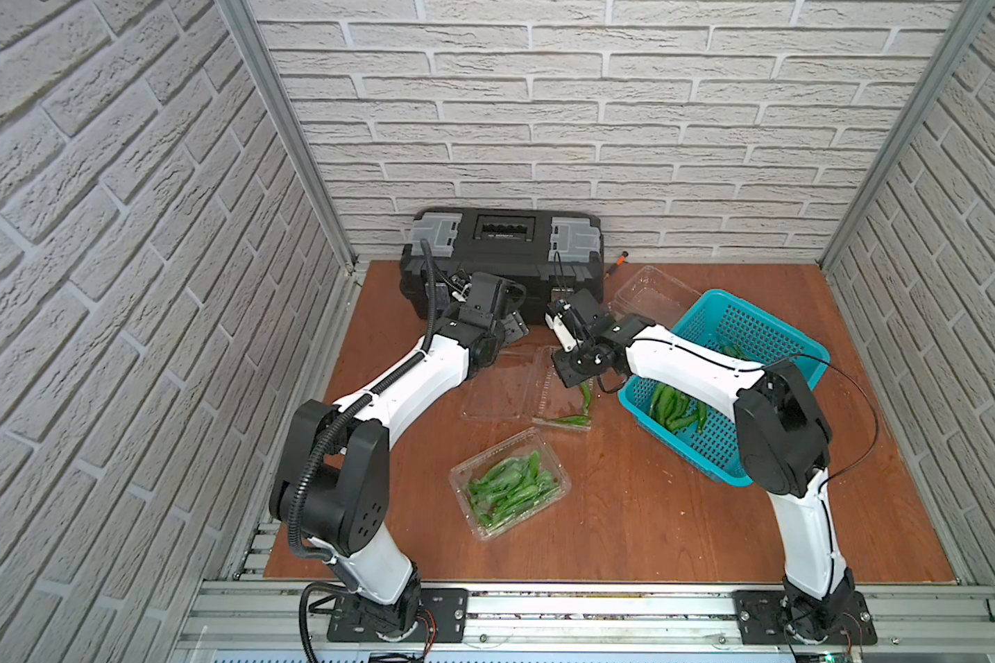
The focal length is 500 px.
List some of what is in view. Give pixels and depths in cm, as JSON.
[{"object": "aluminium front rail", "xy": [508, 618], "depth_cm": 76.6}]
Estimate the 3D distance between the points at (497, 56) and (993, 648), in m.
1.227
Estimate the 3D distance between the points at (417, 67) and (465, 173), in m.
0.235
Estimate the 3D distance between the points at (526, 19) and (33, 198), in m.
0.693
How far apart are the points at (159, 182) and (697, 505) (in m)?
0.946
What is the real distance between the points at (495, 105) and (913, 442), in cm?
103.9
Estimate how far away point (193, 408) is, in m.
0.749
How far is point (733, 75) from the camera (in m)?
0.918
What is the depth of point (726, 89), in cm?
94.8
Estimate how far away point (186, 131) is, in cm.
72.6
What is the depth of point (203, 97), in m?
0.767
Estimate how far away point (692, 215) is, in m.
1.179
